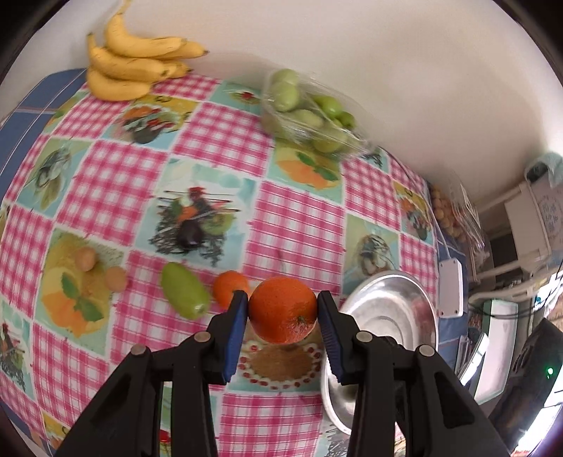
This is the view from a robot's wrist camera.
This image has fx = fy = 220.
Q: How far is the spot at pixel [347, 174] from me, looking through this camera? (Unit: millimetres) Number only.
A: 328
Q: What's the distance to the spot at pixel [173, 229] from the camera position? (Unit: millimetres) Number only.
A: 209
Q: Determine whether the spot at pixel [274, 222] or the spot at pixel [403, 147] is closer to the camera.
A: spot at pixel [274, 222]
Q: In this picture, how far from the camera is the spot at pixel [136, 369]? (Unit: millimetres) Number only.
A: 52
Q: What distance separates the spot at pixel [403, 147] from the spot at pixel [274, 222]? (Unit: millimetres) Number only.
A: 359
Q: farther from camera: the spot at pixel [262, 410] than the spot at pixel [318, 196]?
A: No.
